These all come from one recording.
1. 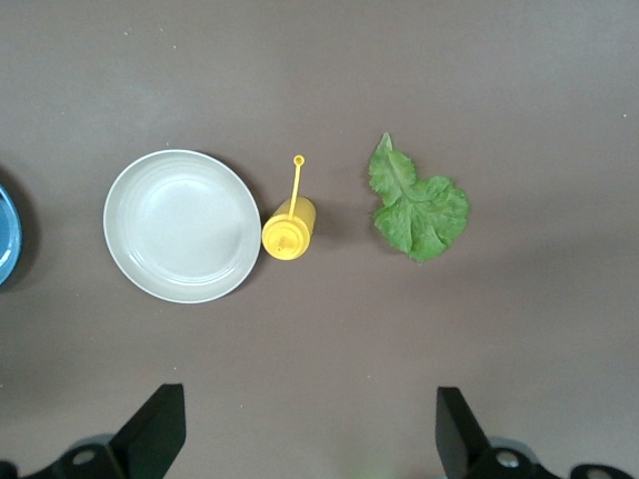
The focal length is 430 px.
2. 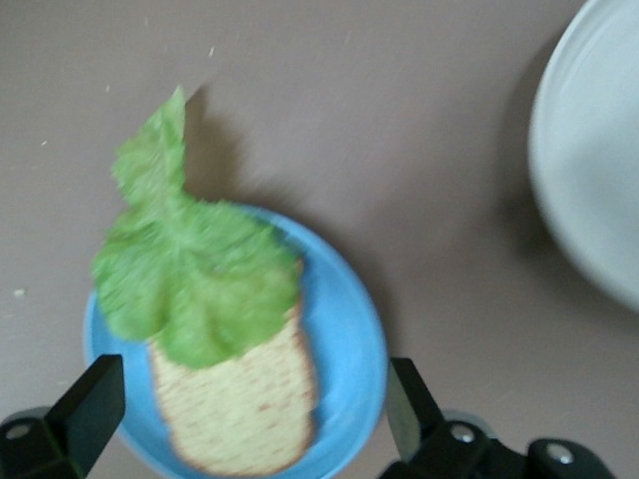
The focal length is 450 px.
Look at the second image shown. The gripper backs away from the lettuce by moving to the right.
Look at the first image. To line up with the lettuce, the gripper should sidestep right.
